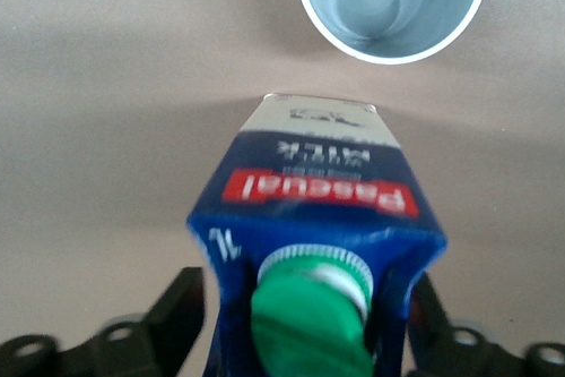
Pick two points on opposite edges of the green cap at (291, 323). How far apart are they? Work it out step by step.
Actual size ≈ 2.8 cm
Edge pixels: (251, 323), (364, 323)
Size in pixels = 364 − 251 = 113 px
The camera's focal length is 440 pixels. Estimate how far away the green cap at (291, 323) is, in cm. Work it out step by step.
Depth = focal length × actual size ÷ size in pixels = 440 × 2.8 ÷ 113 = 10.9 cm
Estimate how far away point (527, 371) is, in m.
0.102
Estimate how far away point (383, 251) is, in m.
0.117
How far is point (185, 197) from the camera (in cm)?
30.9
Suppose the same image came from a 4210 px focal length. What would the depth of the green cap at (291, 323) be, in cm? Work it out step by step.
Depth = focal length × actual size ÷ size in pixels = 4210 × 2.8 ÷ 113 = 104.3 cm
